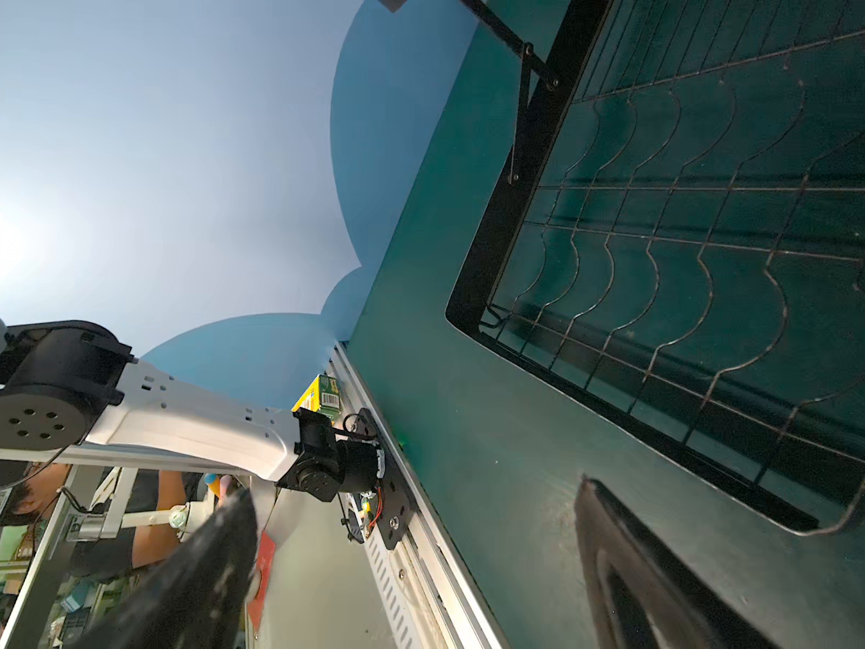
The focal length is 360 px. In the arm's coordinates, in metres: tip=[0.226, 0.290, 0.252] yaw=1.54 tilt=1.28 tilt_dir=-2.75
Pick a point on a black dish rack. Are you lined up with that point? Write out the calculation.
Black dish rack: at (692, 269)
Where the gripper would land if lowered straight down: (732, 531)
Error right in the picture ≈ 0.044 m, ignoring height (the point only appears left of the landing spot because of the viewpoint)
Error up in the picture ≈ 0.152 m
Picture right, in the arm's axes = (cos(yaw), sin(yaw)) = (cos(1.54), sin(1.54)) = (0.031, 1.000)
Picture up, in the arm's axes = (-sin(yaw), cos(yaw)) = (-1.000, 0.031)
Move = error right · picture right + error up · picture up = 0.044 · (0.031, 1.000) + 0.152 · (-1.000, 0.031) = (-0.151, 0.049) m
Target = tip + move = (0.226, 0.290) + (-0.151, 0.049) = (0.075, 0.339) m
Length of the move = √((-0.151)² + 0.049²) = 0.159 m
Lined up (within 0.02 m)? 0.159 ≥ 0.02, so no
